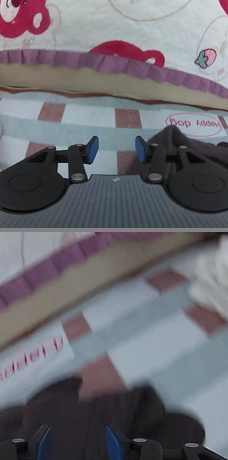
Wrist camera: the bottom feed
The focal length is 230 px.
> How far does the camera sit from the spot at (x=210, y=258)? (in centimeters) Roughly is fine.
approx. 34 centimeters
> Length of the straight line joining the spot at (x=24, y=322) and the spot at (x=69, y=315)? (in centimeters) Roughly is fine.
approx. 9 centimeters
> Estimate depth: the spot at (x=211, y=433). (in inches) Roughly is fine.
approx. 9 inches
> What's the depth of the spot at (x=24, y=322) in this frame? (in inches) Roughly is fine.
approx. 18 inches
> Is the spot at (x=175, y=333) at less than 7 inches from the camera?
no
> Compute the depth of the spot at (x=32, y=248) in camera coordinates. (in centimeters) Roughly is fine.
approx. 37 centimeters
